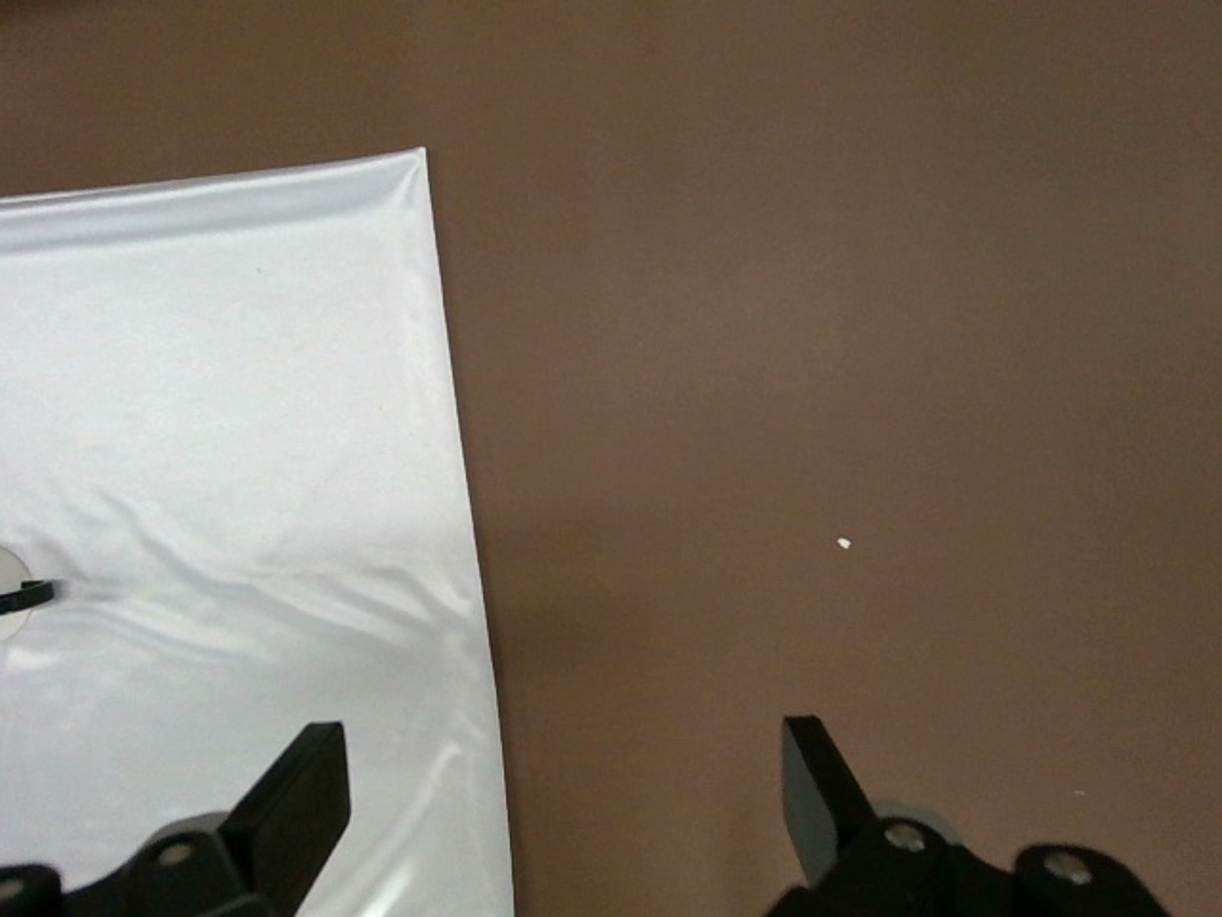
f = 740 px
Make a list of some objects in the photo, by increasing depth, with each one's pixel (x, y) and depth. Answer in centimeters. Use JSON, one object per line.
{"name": "white round object", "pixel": [14, 572], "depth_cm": 61.4}
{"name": "white fabric sheet", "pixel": [230, 428], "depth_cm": 61.6}

